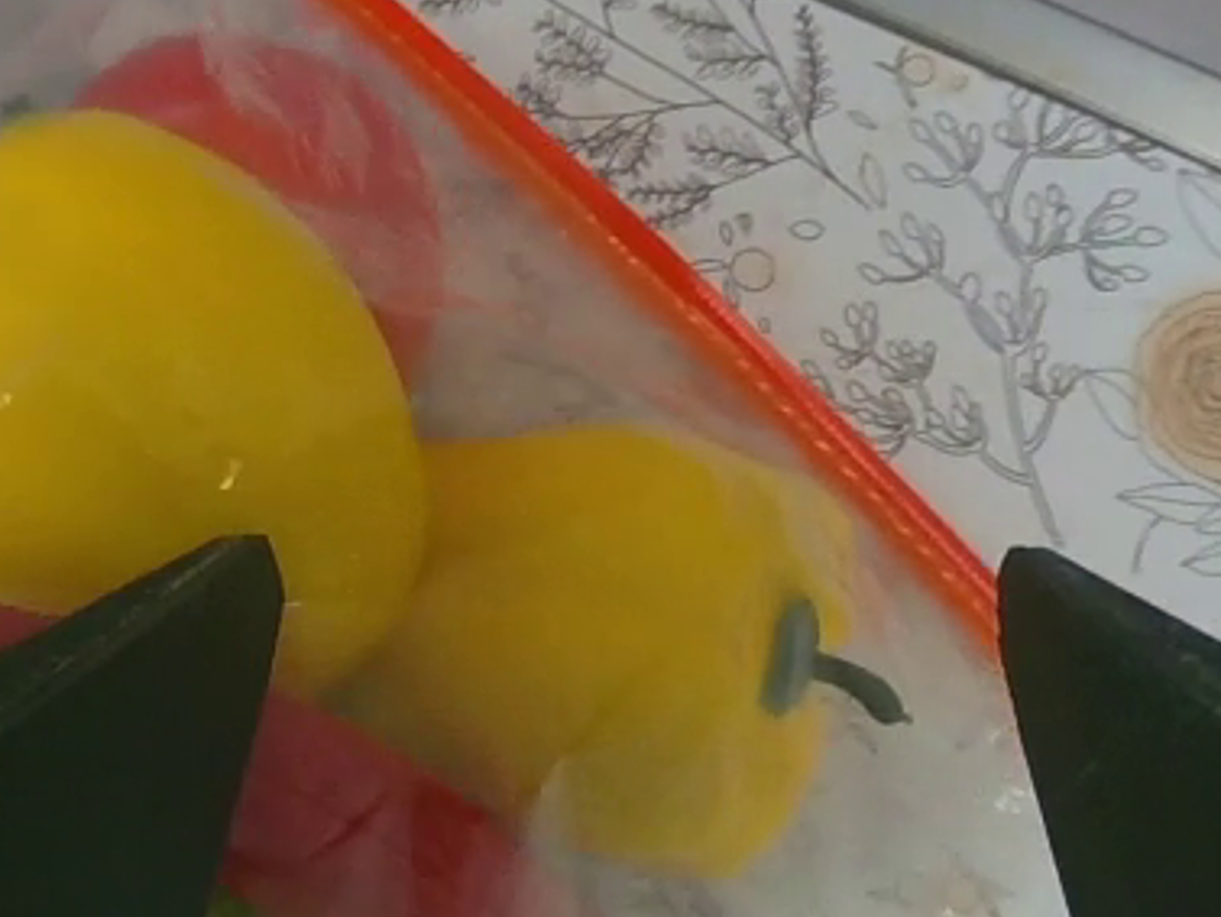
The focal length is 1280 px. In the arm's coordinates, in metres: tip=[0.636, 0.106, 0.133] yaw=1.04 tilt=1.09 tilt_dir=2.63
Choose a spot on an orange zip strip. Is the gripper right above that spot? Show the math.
Orange zip strip: pixel (574, 199)
Spot straight below the gripper: (646, 607)
Error right in the image: about -0.017 m
Error up in the image: about 0.086 m
Image right, in the arm's axes = (cos(yaw), sin(yaw)) = (cos(1.04), sin(1.04)) = (0.506, 0.862)
Image up, in the arm's axes = (-sin(yaw), cos(yaw)) = (-0.862, 0.506)
Move = error right * image right + error up * image up = -0.017 * (0.506, 0.862) + 0.086 * (-0.862, 0.506) = (-0.083, 0.029) m
New position = tip + move = (0.636, 0.106) + (-0.083, 0.029) = (0.553, 0.135) m
Length of the move = sqrt((-0.083)^2 + 0.029^2) = 0.088 m
Lined up (within 0.02 m)? 0.088 >= 0.02, so no
